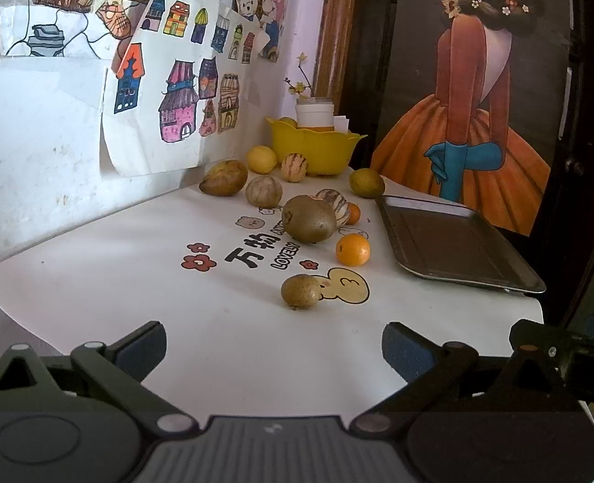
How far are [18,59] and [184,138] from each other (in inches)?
10.85

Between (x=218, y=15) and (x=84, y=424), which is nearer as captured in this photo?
(x=84, y=424)

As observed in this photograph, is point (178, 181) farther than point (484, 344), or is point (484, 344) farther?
point (178, 181)

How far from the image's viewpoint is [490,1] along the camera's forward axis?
2.378 feet

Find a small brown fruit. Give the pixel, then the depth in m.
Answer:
[299,290], 0.250 m

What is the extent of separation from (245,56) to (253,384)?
22.05 inches

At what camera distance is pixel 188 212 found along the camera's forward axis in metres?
0.402

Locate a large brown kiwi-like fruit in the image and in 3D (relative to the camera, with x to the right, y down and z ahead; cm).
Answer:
(309, 218), at (1.3, -2.4, 35.6)

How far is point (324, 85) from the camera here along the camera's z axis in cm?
77.2

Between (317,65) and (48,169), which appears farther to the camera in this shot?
(317,65)

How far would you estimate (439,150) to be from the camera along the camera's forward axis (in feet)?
3.128

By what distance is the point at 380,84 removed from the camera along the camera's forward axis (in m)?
0.934

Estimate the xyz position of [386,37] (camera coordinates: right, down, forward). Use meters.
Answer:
(0.284, -0.620, 0.873)

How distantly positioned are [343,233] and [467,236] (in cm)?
22.7

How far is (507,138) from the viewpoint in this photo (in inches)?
34.33

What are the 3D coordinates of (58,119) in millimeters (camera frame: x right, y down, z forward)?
(-217, -113, 239)

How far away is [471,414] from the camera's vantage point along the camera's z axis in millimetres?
57

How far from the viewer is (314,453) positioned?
51 millimetres

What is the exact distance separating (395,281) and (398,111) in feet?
2.573

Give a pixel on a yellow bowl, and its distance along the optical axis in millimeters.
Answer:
(315, 150), 657 millimeters
